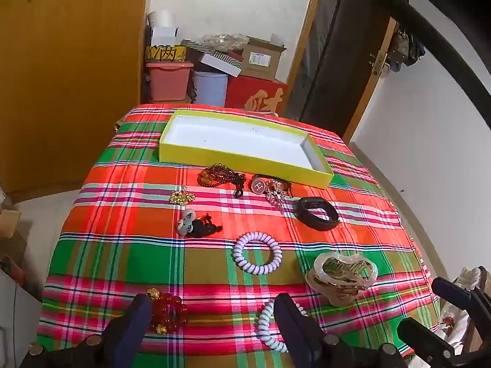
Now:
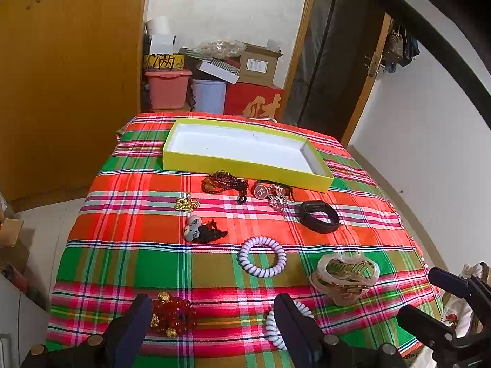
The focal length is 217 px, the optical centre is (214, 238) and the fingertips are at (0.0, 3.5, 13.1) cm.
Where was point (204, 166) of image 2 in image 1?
[201, 159]
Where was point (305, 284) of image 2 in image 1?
[300, 283]
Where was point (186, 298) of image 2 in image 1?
[177, 294]
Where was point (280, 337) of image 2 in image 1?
[273, 337]
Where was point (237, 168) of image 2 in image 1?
[234, 161]
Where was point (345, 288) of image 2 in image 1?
[342, 288]
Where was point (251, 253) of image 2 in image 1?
[245, 249]
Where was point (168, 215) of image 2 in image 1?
[162, 208]
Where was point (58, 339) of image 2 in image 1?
[48, 333]
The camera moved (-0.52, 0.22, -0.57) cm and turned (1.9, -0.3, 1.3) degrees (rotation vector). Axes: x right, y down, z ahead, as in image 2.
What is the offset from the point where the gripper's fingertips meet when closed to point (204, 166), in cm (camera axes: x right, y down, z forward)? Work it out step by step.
Same point in image 1: (201, 159)
Lens distortion: small
Corrected for the turn = (201, 159) rotated by (-1.9, 0.3, -1.3) degrees = (201, 167)
Shift in x = 201 - 204 = -3 px, too small to triangulate
Depth by eye: about 30.7 cm
Right of the camera: about -1.4 cm
Down from the camera: about -10.7 cm
From the fingertips = (right, down, depth) - fingertips = (-1.4, -10.7, 30.7) - (0.0, 3.5, 13.1) = (-1.4, -14.2, 17.6) cm
Between the fingers? no
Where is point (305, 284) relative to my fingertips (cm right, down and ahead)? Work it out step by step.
Same point in image 1: (300, 283)
Lens distortion: small
Corrected for the turn = (300, 283) rotated by (-1.9, 0.3, -1.3) degrees = (303, 289)
Shift in y = 289 - 284 = 5 px, too small to triangulate
Depth by eye: about 22.0 cm
Right of the camera: about 10.0 cm
Down from the camera: about 5.1 cm
From the fingertips = (right, down, depth) - fingertips = (10.0, 5.1, 22.0) - (0.0, 3.5, 13.1) = (10.0, 1.6, 8.9) cm
Between the fingers? no
